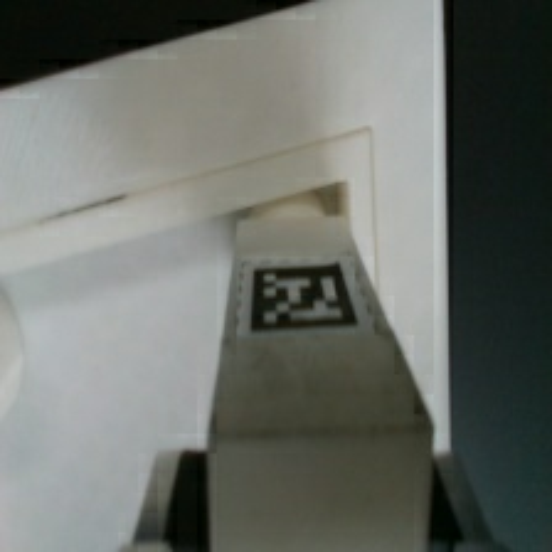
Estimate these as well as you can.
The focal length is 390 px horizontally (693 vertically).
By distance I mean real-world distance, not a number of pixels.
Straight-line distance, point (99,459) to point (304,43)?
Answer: About 11.9 cm
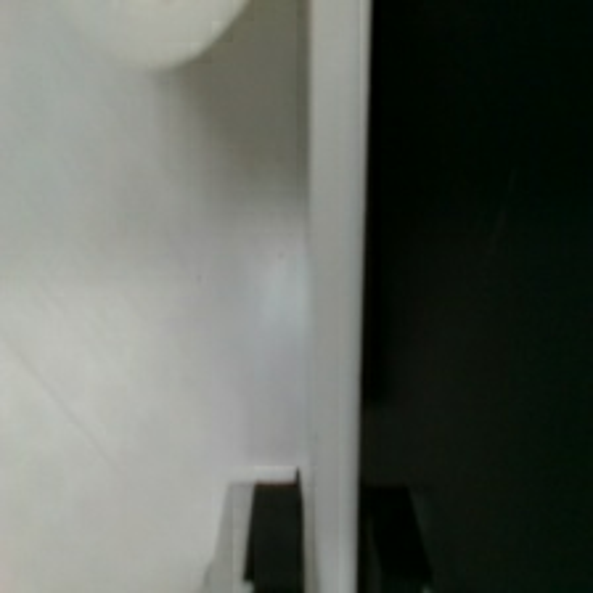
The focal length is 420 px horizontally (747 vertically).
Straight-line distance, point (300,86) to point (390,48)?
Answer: About 1.7 cm
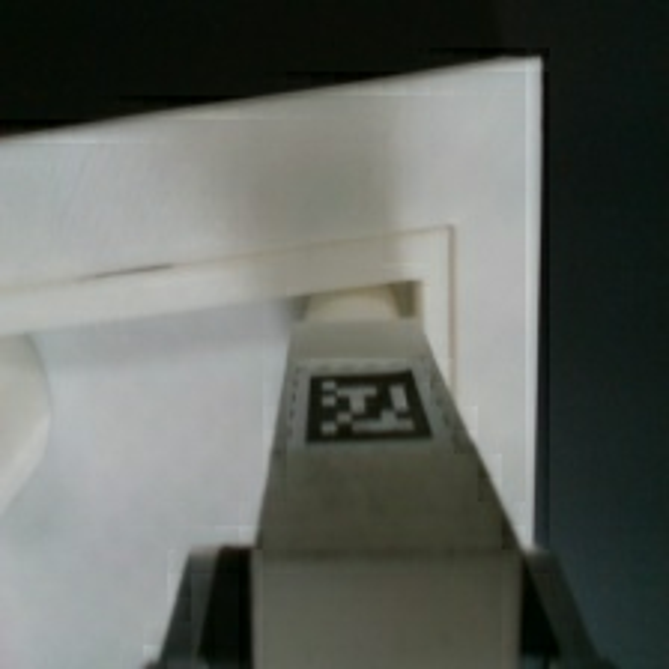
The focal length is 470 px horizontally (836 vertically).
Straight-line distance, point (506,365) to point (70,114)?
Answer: About 12.9 cm
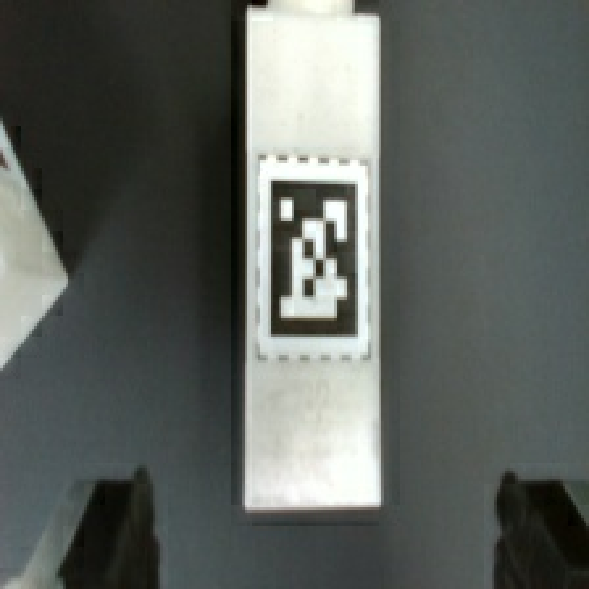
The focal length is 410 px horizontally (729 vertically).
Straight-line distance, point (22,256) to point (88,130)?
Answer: About 3.1 cm
